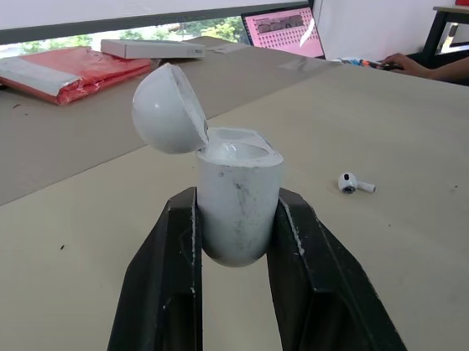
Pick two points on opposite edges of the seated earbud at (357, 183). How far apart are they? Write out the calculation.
True span ≈ 2.4 cm
Edge pixels: (338, 183), (370, 183)
Span in pixels = 370 − 338 = 32 px
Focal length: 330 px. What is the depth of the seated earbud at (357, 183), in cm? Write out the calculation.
Distance from the camera = focal length × true span / span in pixels = 330 × 2.4 / 32 = 24.8 cm
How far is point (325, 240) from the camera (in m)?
0.07
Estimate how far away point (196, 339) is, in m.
0.06
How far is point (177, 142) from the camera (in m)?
0.08
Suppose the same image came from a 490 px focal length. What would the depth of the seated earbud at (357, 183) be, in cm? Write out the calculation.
Distance from the camera = focal length × true span / span in pixels = 490 × 2.4 / 32 = 36.8 cm
